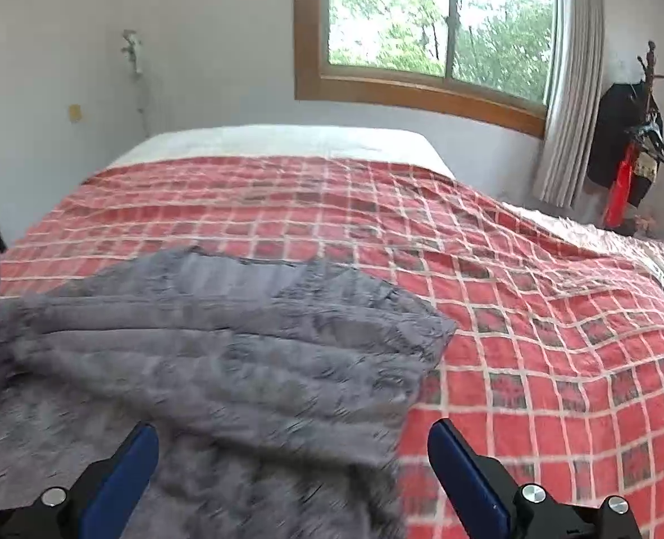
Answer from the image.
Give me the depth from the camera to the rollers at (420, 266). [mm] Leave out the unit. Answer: Not in the image
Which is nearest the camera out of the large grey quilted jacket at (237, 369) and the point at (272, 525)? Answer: point at (272, 525)
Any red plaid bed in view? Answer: Yes
